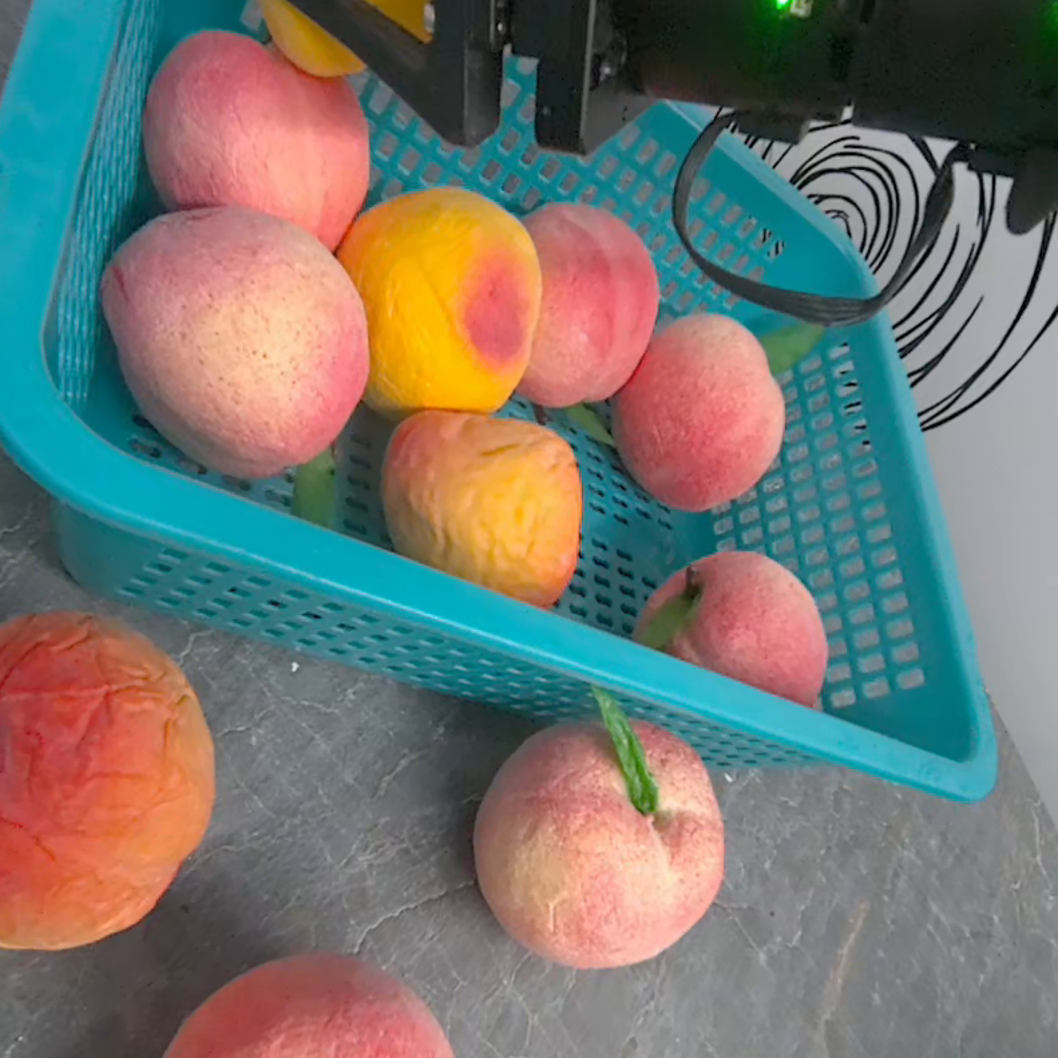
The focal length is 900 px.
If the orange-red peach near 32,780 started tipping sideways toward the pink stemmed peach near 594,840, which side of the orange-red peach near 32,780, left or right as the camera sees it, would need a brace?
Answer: right
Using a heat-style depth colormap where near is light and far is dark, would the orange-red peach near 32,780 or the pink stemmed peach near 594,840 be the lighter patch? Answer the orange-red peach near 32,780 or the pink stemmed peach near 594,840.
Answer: the orange-red peach
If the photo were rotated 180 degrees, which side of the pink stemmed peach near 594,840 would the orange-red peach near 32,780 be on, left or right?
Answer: right
